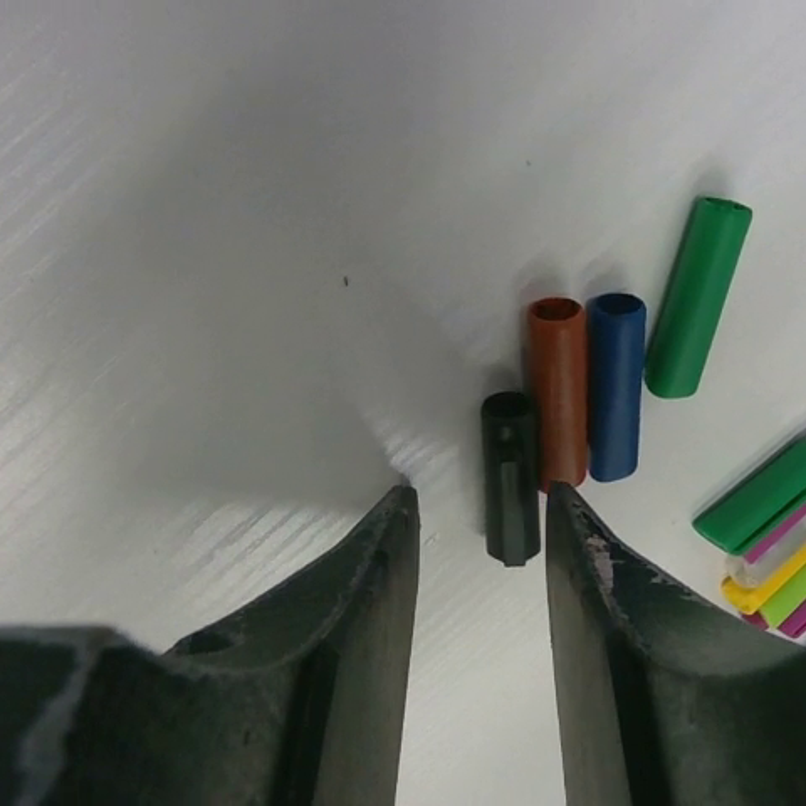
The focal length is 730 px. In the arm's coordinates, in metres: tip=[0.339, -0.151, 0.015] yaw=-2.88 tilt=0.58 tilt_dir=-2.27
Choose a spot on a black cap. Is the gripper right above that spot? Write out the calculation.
Black cap: pixel (512, 479)
Spot straight below the gripper: (477, 493)
Error right in the image ≈ 0.006 m
Error up in the image ≈ 0.004 m
Image right, in the arm's axes = (cos(yaw), sin(yaw)) = (cos(-2.88), sin(-2.88)) = (-0.966, -0.259)
Image up, in the arm's axes = (-sin(yaw), cos(yaw)) = (0.259, -0.966)
Move = error right × image right + error up × image up = 0.006 × (-0.966, -0.259) + 0.004 × (0.259, -0.966) = (-0.005, -0.005) m
New position = tip + move = (0.339, -0.151) + (-0.005, -0.005) = (0.334, -0.156) m
Length of the move = √((-0.005)² + (-0.005)²) = 0.007 m
Lined up (within 0.02 m)? 0.007 < 0.02, so yes
